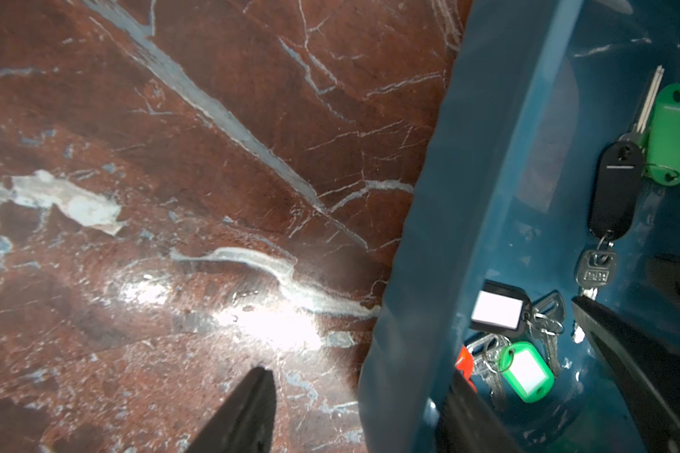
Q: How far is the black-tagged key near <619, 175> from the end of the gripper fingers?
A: ~16.2 cm
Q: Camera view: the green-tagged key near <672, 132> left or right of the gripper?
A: right
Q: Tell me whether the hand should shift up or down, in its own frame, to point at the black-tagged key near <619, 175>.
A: up
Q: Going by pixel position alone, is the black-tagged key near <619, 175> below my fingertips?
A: no
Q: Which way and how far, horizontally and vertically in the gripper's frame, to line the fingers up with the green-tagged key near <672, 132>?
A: right 16.2 cm, up 4.6 cm
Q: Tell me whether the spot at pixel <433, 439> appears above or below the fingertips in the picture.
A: below
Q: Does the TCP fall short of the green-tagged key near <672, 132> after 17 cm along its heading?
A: no
